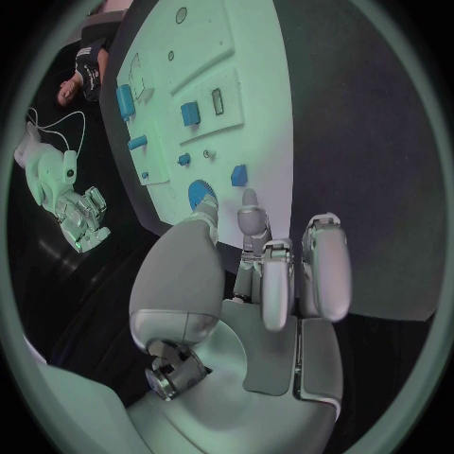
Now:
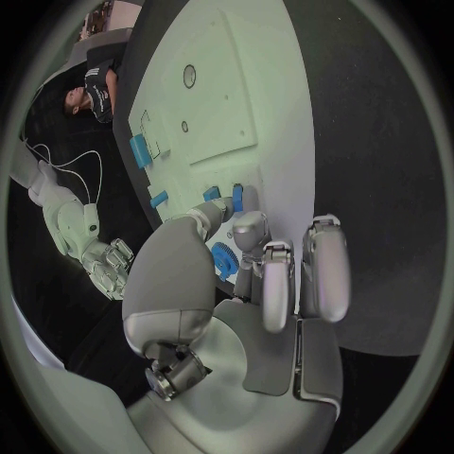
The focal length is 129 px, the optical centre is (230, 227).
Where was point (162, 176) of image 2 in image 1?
[143, 123]
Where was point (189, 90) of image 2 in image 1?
[179, 24]
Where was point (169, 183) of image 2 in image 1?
[150, 125]
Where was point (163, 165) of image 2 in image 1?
[145, 108]
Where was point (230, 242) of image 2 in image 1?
[207, 174]
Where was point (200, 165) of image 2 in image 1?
[182, 90]
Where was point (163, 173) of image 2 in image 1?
[144, 119]
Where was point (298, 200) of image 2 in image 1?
[276, 95]
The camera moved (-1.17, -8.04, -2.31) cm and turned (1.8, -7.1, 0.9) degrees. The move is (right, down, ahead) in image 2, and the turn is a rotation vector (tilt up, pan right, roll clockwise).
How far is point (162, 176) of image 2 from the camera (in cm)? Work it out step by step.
In image 1: (143, 123)
Lens distortion: too large to triangulate
Depth by eye ≈ 26.0 cm
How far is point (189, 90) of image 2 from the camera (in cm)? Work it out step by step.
In image 1: (179, 24)
Lens distortion: too large to triangulate
Depth by eye ≈ 11.2 cm
